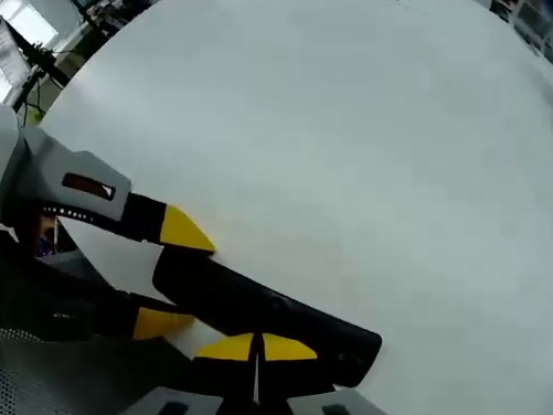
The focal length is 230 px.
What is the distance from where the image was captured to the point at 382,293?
12.7 centimetres

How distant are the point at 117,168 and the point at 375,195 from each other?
0.235 metres

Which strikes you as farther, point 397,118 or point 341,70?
point 341,70

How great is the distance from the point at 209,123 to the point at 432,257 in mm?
205

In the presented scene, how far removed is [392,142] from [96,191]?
7.67 inches

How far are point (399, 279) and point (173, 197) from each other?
17.3cm

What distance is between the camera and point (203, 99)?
0.672ft

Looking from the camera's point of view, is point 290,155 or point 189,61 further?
point 189,61

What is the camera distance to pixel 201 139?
18.7 centimetres

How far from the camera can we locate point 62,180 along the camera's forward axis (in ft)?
0.227

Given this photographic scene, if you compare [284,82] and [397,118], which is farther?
[284,82]

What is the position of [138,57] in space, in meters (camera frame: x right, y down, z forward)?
(-0.223, -0.261, 0.284)

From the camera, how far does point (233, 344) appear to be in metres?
0.086

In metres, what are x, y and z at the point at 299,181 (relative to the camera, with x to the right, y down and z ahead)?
(0.016, -0.018, 0.160)

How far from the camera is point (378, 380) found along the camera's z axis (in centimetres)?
10.7

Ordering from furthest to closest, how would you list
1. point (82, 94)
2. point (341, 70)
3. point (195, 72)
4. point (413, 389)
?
point (82, 94) → point (195, 72) → point (341, 70) → point (413, 389)

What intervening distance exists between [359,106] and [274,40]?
0.471 ft

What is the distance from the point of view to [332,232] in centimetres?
14.4

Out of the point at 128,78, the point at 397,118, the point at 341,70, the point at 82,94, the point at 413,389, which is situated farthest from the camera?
the point at 82,94

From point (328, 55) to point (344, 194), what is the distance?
160mm

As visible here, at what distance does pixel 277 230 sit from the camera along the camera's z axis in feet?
0.493

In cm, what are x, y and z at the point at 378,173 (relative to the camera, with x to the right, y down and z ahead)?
(7.2, -2.4, 15.3)

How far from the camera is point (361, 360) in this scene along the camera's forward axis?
10.6cm
